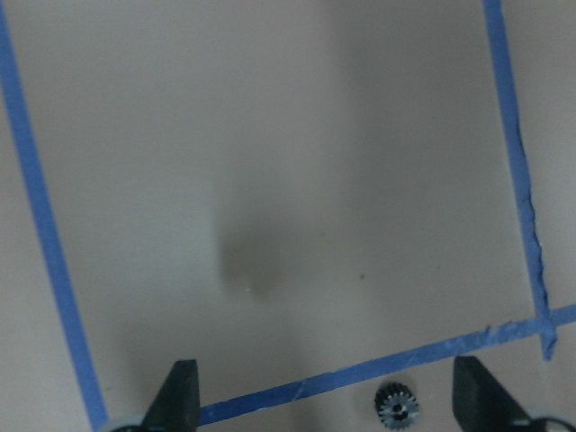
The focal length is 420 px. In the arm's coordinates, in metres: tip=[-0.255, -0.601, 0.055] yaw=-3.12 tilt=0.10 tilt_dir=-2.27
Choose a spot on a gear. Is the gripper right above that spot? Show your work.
Gear: at (397, 404)
Going straight down, the gripper lands at: (307, 322)
Offset right in the picture ≈ 0.047 m
Offset up in the picture ≈ -0.046 m
Picture right, in the arm's axes = (cos(yaw), sin(yaw)) = (cos(-3.12), sin(-3.12)) = (-1.000, -0.022)
Picture up, in the arm's axes = (-sin(yaw), cos(yaw)) = (0.022, -1.000)
Move = offset right · picture right + offset up · picture up = 0.047 · (-1.000, -0.022) + (-0.046) · (0.022, -1.000) = (-0.048, 0.045) m
Target = tip + move = (-0.255, -0.601) + (-0.048, 0.045) = (-0.303, -0.556) m
Distance to move = √((-0.048)² + 0.045²) = 0.066 m
Lined up (within 0.02 m)? 0.066 ≥ 0.02, so no
